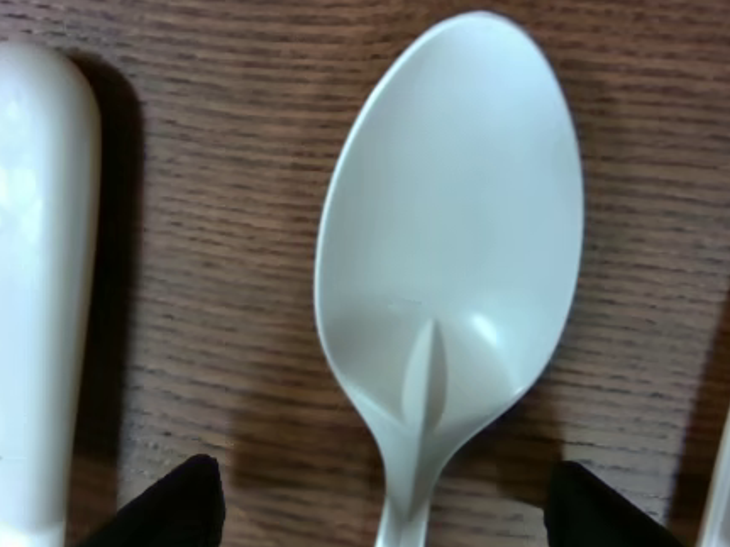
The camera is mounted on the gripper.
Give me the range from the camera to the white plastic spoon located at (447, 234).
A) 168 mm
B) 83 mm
B

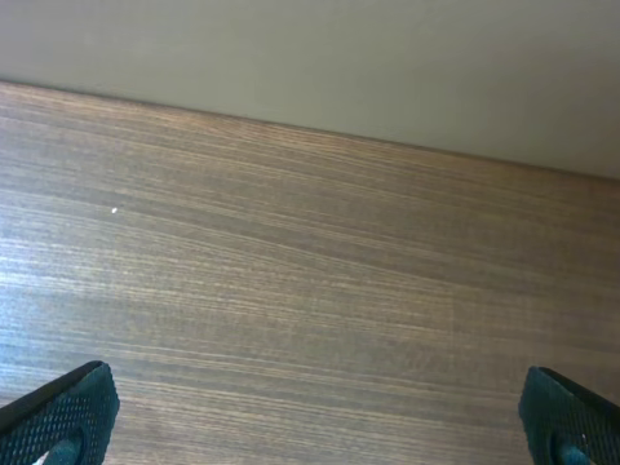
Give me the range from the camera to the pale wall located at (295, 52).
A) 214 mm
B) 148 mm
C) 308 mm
C

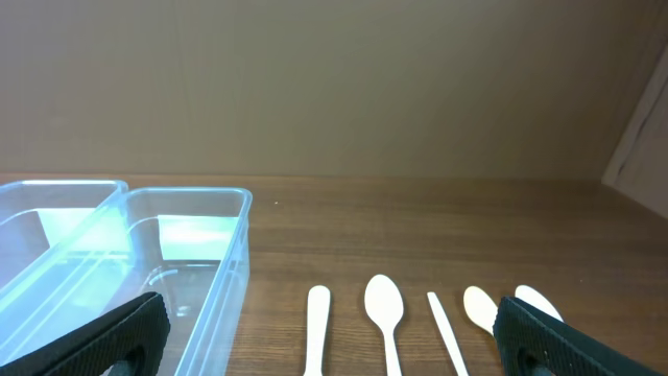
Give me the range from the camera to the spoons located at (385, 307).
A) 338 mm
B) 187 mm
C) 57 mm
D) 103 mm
A

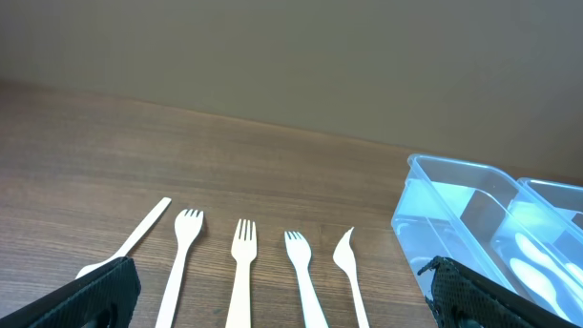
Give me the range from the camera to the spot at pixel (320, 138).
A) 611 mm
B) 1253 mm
A

